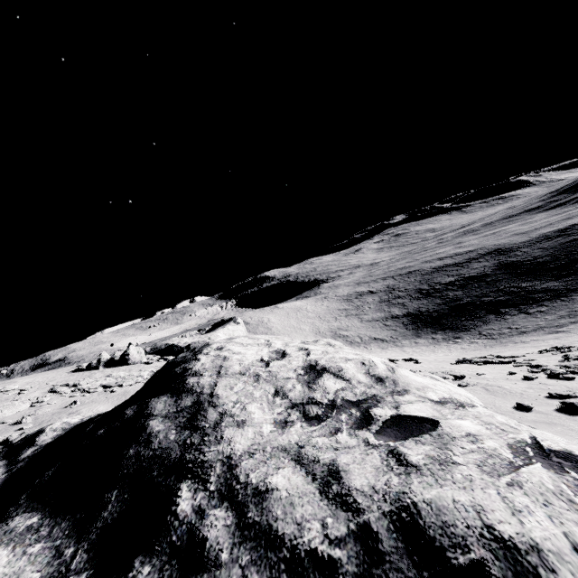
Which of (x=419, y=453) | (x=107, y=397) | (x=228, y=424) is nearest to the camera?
(x=419, y=453)

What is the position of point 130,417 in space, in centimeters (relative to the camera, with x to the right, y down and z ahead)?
(-319, 259, 582)

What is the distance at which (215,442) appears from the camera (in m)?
4.73

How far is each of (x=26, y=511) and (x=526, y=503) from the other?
697cm

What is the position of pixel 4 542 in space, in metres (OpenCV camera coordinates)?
(-4.02, 3.57, 4.07)

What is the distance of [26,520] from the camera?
14.4ft

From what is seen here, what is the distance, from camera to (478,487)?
3.21 metres

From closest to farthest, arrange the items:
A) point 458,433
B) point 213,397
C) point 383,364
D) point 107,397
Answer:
point 458,433 < point 213,397 < point 383,364 < point 107,397

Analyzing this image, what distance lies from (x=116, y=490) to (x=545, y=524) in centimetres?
543

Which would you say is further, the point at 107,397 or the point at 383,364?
the point at 107,397

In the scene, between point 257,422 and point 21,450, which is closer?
point 257,422

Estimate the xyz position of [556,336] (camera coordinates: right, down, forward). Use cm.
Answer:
(3582, 634, 3866)

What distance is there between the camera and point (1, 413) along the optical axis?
18.0 meters

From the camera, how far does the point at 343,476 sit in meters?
3.86

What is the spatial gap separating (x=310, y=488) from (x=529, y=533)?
2257 mm

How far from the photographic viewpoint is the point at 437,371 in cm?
1838

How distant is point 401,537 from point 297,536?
110cm

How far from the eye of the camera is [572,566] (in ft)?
8.07

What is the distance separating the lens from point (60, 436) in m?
7.81

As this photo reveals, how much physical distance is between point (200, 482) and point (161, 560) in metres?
0.87

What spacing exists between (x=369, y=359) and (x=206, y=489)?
4.61m

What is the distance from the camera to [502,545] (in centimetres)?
262

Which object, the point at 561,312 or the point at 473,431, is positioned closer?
the point at 473,431
